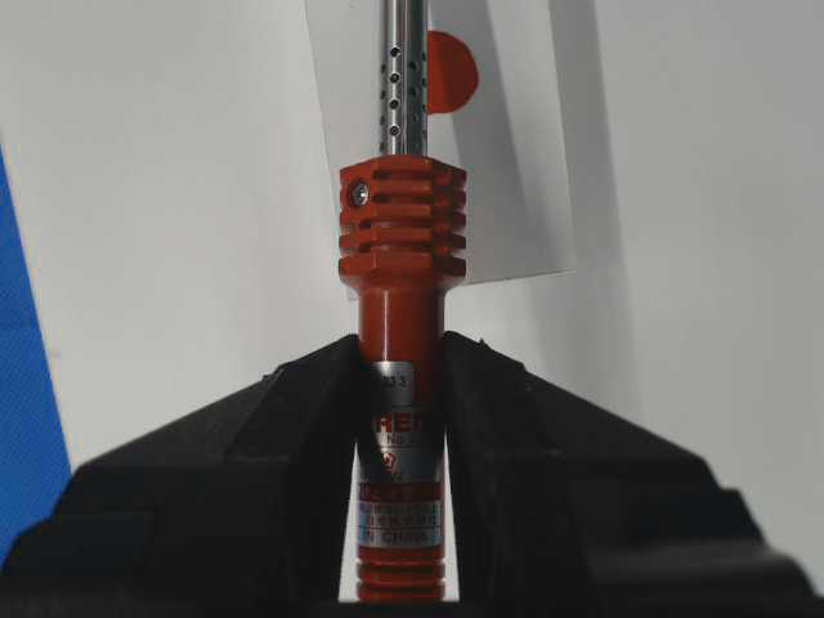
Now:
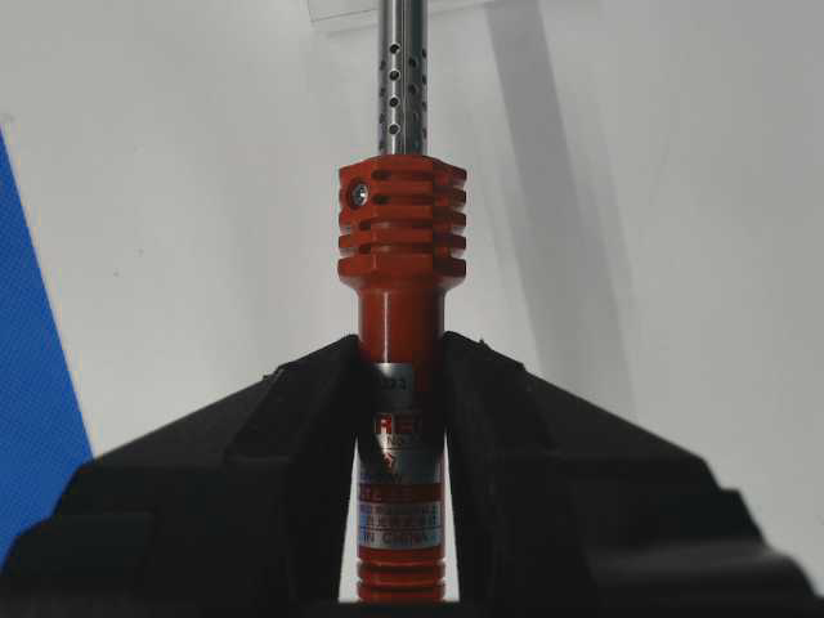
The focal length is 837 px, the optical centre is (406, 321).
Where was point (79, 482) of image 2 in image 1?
on the gripper
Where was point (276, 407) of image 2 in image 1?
on the gripper
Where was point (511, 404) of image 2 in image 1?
on the gripper
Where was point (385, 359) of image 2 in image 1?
moved
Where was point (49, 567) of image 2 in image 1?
on the gripper
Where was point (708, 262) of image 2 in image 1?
hidden
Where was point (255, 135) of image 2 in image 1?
hidden
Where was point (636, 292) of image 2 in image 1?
hidden
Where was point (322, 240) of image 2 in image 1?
hidden
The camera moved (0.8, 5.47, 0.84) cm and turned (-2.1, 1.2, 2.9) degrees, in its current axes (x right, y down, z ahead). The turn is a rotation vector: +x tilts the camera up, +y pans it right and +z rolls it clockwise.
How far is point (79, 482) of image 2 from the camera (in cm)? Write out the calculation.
In image 1: it moves with the camera, so can't triangulate
Estimated depth ≈ 8.2 cm
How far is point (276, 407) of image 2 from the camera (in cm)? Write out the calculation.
In image 1: it moves with the camera, so can't triangulate
Estimated depth ≈ 10.9 cm
